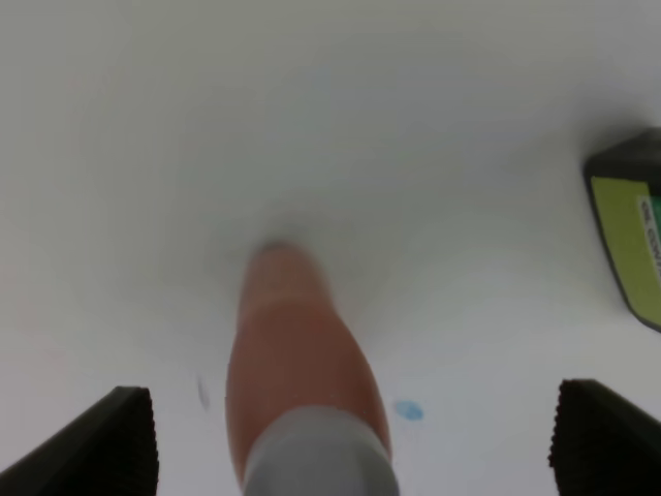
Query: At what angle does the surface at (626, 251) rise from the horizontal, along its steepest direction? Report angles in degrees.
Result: ~87°
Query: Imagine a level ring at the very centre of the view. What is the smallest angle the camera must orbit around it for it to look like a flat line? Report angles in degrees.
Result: ~80°
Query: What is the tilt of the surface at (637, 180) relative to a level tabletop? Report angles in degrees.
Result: ~89°
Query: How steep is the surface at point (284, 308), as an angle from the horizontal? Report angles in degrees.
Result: ~84°
